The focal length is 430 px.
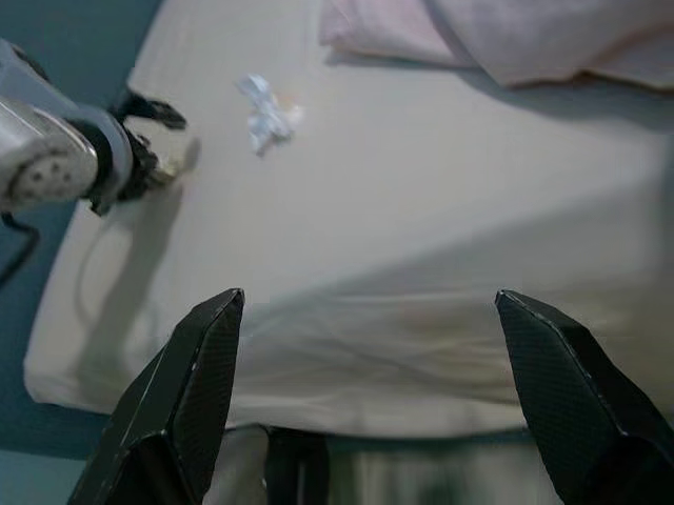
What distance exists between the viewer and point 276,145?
315mm

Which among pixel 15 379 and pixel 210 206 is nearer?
pixel 210 206

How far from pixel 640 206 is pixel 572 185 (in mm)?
24

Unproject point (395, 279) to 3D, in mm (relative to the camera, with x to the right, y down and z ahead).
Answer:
(29, 17, 212)

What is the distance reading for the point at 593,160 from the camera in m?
0.17

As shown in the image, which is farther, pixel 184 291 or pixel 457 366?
pixel 184 291

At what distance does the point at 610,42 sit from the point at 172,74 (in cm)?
54.9

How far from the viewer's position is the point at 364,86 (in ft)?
0.92

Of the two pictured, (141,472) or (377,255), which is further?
(377,255)

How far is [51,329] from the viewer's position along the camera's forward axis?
0.41 metres

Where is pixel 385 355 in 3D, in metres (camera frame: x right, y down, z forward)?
(0.028, 0.064, 0.244)

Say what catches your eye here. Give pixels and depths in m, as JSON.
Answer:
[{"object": "tissue", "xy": [264, 114], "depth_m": 0.331}]

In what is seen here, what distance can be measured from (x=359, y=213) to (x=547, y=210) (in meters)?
0.10

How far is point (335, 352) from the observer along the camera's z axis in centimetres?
25.4

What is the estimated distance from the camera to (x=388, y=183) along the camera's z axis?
23.0 cm

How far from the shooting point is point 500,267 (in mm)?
188

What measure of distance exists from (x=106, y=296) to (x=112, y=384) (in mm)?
76

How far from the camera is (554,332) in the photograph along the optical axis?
83 millimetres
